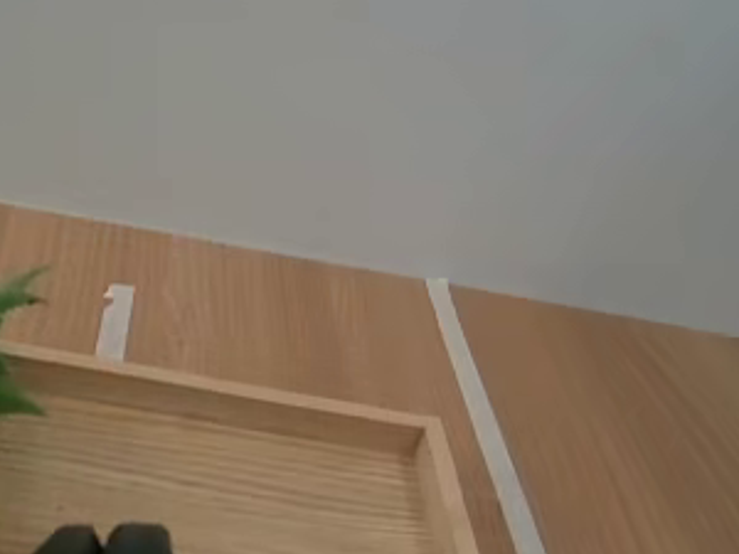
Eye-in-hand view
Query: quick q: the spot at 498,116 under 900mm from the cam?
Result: Yes.
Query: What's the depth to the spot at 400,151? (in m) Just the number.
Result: 0.484
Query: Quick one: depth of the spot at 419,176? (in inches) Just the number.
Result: 19.4
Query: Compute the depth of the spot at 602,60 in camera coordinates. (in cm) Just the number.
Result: 47.2
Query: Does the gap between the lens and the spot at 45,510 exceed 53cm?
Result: No.
